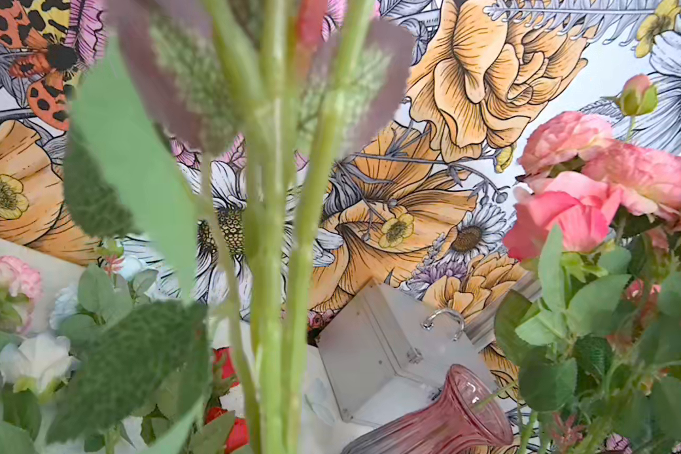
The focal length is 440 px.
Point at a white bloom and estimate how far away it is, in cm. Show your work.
Location: (37, 364)
Opposite edges: (28, 337), (48, 392)
Size in the image = √((48 − 28)² + (392 − 337)²) = 59 px
Actual size ≈ 5.0 cm
Distance = focal length × actual size / size in the image = 440 × 5.0 / 59 = 37.3 cm
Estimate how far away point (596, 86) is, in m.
0.614
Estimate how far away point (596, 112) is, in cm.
64.4
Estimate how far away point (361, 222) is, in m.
0.666
